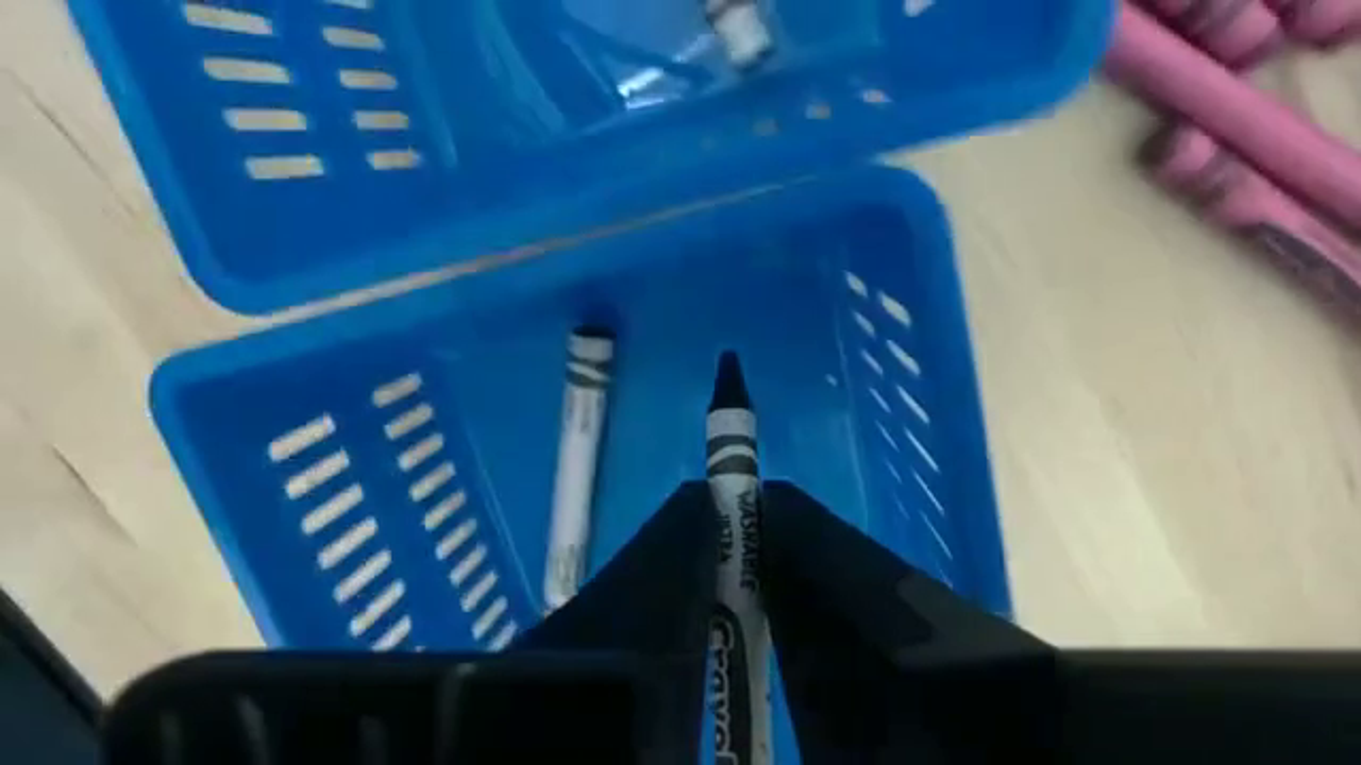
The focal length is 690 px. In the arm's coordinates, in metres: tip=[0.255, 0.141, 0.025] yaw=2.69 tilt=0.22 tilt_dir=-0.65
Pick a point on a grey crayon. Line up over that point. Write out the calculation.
Grey crayon: at (730, 460)
Spot straight below the gripper: (762, 422)
Offset right in the picture ≈ -0.002 m
Offset up in the picture ≈ 0.008 m (measured in the arm's xy plane; from this camera angle, the point appears below the landing spot)
Picture right, in the arm's axes = (cos(yaw), sin(yaw)) = (cos(2.69), sin(2.69)) = (-0.900, 0.436)
Picture up, in the arm's axes = (-sin(yaw), cos(yaw)) = (-0.436, -0.900)
Move = offset right × picture right + offset up × picture up = -0.002 × (-0.900, 0.436) + 0.008 × (-0.436, -0.900) = (-0.002, -0.008) m
New position = tip + move = (0.255, 0.141) + (-0.002, -0.008) = (0.253, 0.133) m
Distance to move = √((-0.002)² + (-0.008)²) = 0.008 m
Lined up before the move (within 0.02 m)? 0.008 < 0.02, so yes
